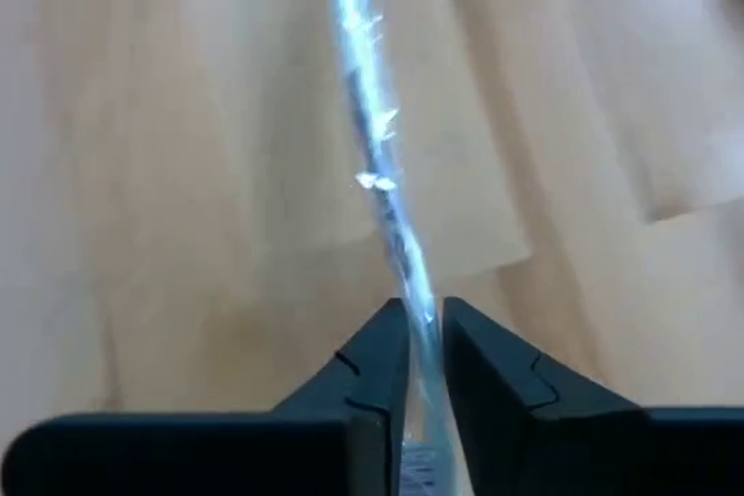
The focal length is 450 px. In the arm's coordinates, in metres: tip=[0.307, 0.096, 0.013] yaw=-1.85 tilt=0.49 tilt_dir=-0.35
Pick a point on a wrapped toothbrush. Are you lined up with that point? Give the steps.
Wrapped toothbrush: at (422, 320)
Spot straight below the gripper: (429, 318)
Offset right in the picture ≈ -0.002 m
Offset up in the picture ≈ -0.001 m
Picture right, in the arm's axes = (cos(yaw), sin(yaw)) = (cos(-1.85), sin(-1.85)) = (-0.276, -0.961)
Picture up, in the arm's axes = (-sin(yaw), cos(yaw)) = (0.961, -0.276)
Move = offset right · picture right + offset up · picture up = -0.002 · (-0.276, -0.961) + (-0.001) · (0.961, -0.276) = (0.000, 0.002) m
New position = tip + move = (0.307, 0.096) + (0.000, 0.002) = (0.307, 0.098) m
Distance to move = √(0.000² + 0.002²) = 0.002 m
Lined up (within 0.02 m)? 0.002 < 0.02, so yes
